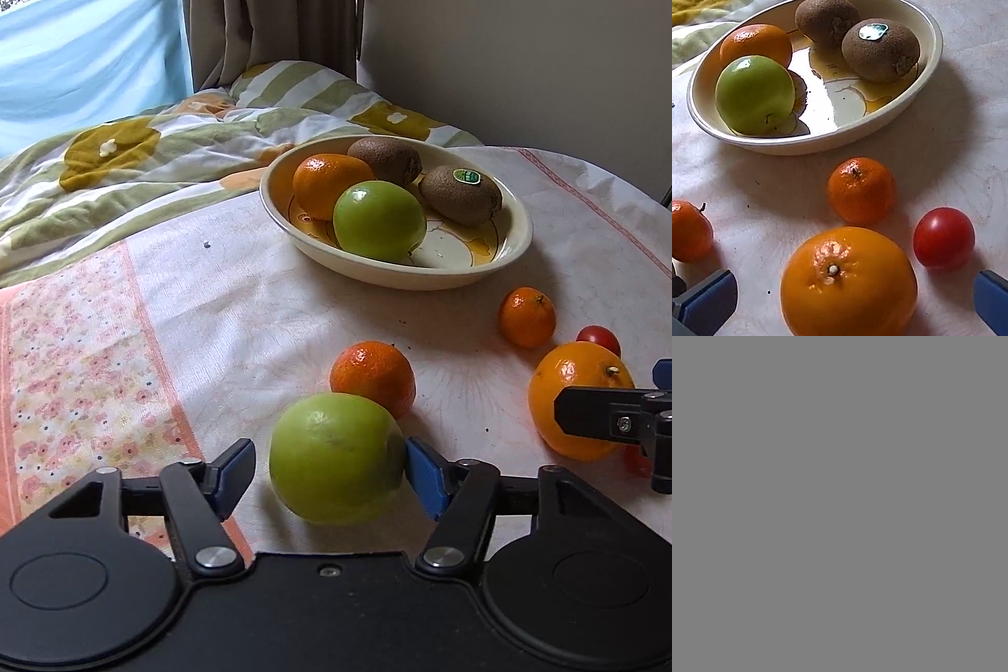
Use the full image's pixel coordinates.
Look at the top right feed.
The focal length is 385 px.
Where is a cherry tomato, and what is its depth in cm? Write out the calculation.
Location: (943, 237)
Opposite edges: (943, 206), (943, 271)
Apparent size = 271 − 206 = 65 px
Real size ≈ 3.2 cm
Depth = focal length × real size / apparent size = 385 × 3.2 / 65 = 19.0 cm
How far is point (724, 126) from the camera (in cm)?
26.5
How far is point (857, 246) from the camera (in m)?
0.16
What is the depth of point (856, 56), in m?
0.27
